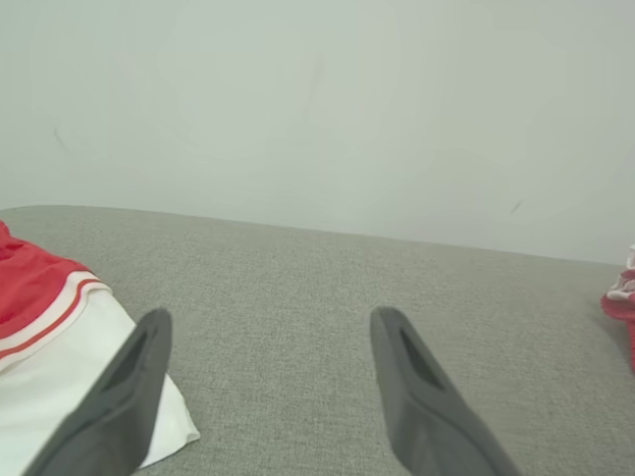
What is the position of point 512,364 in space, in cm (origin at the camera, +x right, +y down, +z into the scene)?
(12.3, 8.0, 31.5)

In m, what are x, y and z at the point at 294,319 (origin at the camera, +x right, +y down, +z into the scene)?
(-0.015, 0.055, 0.330)

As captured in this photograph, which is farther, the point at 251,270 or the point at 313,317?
the point at 251,270

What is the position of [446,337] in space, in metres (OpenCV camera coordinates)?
(0.086, 0.067, 0.333)

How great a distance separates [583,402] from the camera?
290mm

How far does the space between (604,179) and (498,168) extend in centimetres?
13.4

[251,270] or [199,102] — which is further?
[199,102]

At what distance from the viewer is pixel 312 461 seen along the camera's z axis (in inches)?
8.99

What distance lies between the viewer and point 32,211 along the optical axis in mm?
510

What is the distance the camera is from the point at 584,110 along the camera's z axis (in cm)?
64.2

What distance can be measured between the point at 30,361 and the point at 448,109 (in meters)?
0.552

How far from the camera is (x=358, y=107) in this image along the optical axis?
25.26 inches

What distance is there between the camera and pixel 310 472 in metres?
0.222

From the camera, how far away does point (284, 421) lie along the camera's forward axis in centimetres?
24.7

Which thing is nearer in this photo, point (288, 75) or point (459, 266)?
point (459, 266)

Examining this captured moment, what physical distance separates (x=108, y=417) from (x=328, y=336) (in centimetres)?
24.8

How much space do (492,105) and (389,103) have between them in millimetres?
122

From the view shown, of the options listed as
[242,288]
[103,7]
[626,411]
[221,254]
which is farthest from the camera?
[103,7]

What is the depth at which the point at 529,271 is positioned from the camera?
0.458 m

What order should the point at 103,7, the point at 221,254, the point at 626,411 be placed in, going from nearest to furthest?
1. the point at 626,411
2. the point at 221,254
3. the point at 103,7

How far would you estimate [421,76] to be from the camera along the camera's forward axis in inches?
24.81

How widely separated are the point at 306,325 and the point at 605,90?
1.695 ft
